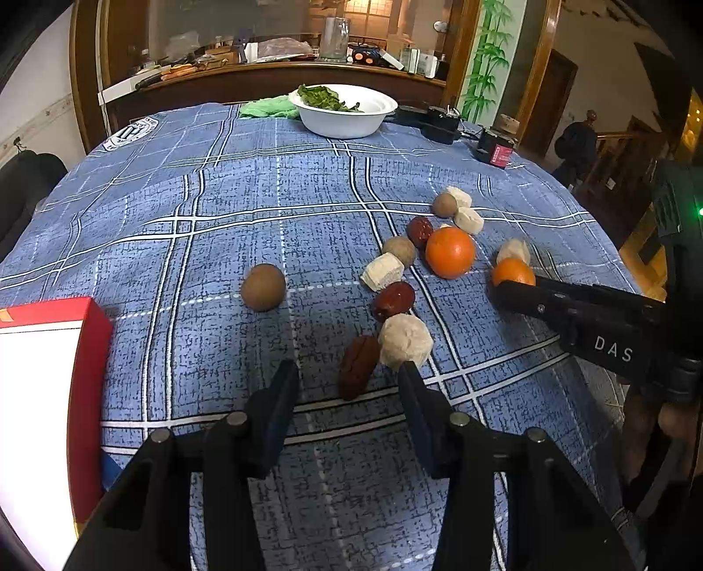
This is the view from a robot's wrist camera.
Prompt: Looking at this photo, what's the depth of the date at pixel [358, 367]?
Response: 12.0 centimeters

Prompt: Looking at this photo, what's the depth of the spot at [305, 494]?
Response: 9.0 centimeters

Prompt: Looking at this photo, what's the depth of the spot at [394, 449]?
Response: 10.7 centimeters

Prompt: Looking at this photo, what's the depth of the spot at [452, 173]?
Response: 26.2 centimeters

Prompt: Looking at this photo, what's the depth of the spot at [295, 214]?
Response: 20.0 centimeters

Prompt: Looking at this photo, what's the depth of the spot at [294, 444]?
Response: 10.4 centimeters

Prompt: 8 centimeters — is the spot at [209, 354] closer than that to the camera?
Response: Nope

